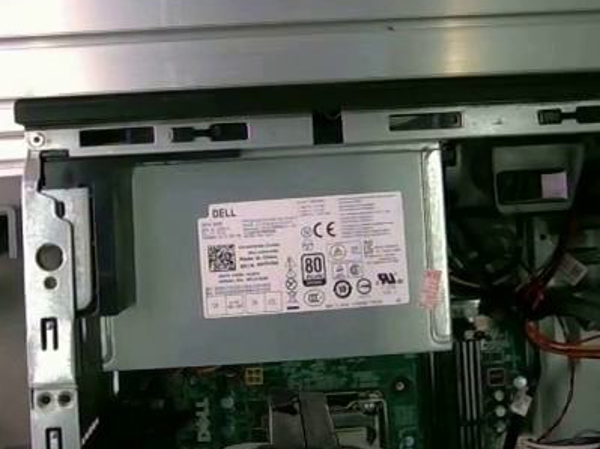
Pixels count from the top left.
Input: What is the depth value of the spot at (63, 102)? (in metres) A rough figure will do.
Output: 0.20
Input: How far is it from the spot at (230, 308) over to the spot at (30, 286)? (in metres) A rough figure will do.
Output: 0.07
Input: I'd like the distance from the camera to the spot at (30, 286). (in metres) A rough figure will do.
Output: 0.20
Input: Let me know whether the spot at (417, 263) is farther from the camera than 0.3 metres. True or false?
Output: false
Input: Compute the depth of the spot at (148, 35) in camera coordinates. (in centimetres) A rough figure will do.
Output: 37
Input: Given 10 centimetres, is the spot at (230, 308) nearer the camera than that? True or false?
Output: false
